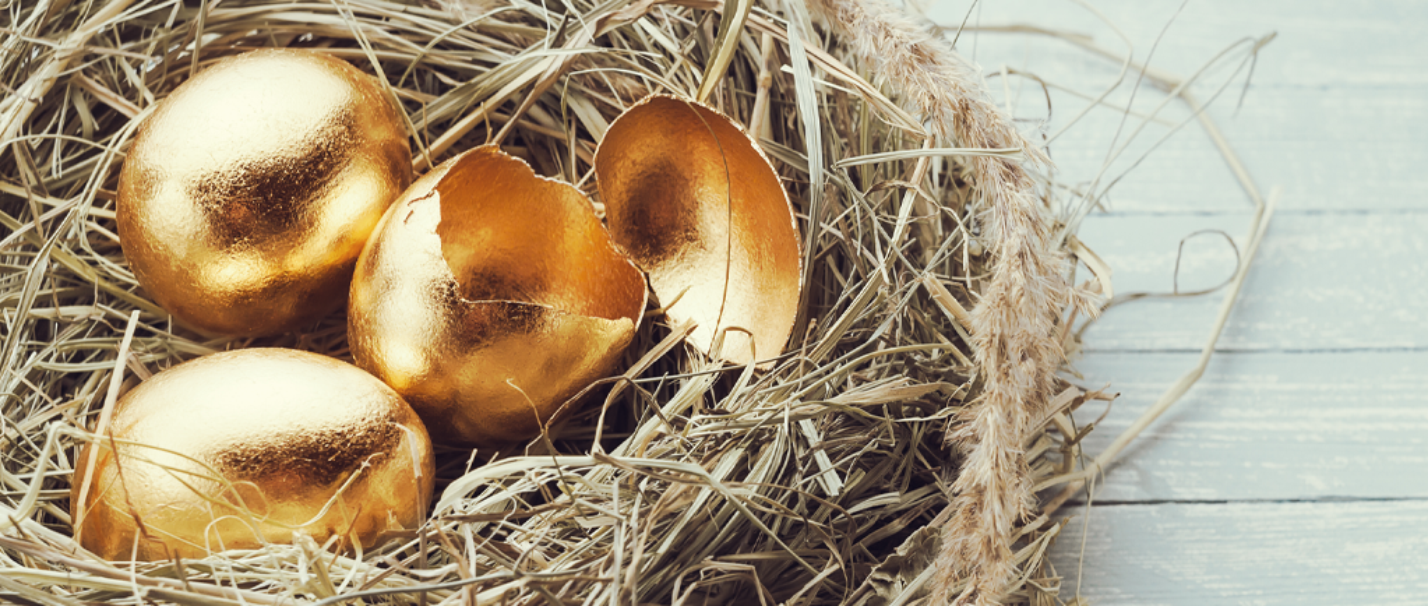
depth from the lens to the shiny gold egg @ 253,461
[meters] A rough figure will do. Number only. 0.18
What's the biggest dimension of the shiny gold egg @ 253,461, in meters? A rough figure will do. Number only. 0.06
